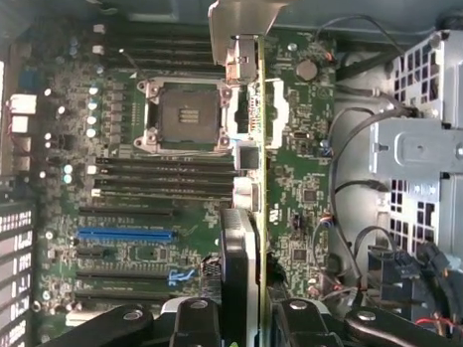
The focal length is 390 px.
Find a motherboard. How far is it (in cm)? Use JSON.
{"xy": [143, 129], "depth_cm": 38.2}
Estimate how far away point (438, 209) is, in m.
0.309
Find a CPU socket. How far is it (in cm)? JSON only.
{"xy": [190, 111], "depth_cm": 38.2}
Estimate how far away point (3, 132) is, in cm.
34.7
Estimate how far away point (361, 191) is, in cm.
39.9
